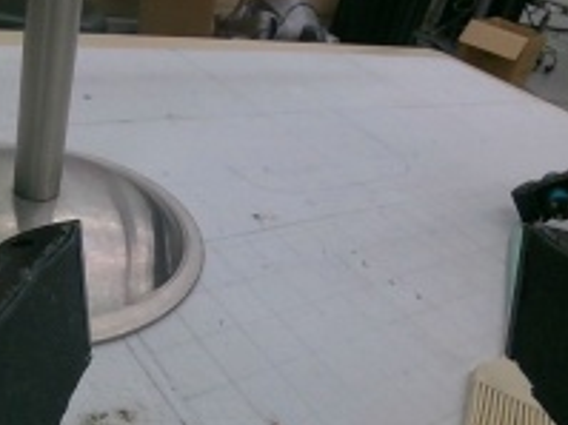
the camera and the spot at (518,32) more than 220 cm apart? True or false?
True
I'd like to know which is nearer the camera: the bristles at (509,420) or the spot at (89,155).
The bristles at (509,420)
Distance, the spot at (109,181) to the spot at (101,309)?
Approximately 9.4 cm
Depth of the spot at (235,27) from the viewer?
Approximately 269.3 cm
